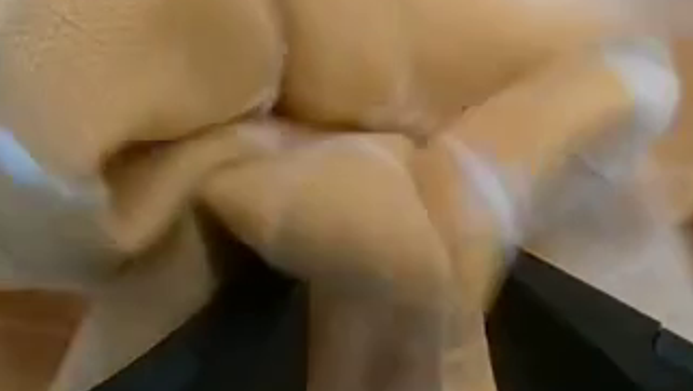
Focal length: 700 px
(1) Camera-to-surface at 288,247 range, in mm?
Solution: 84mm.
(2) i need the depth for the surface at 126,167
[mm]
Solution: 84mm.
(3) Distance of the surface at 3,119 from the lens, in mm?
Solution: 75mm.
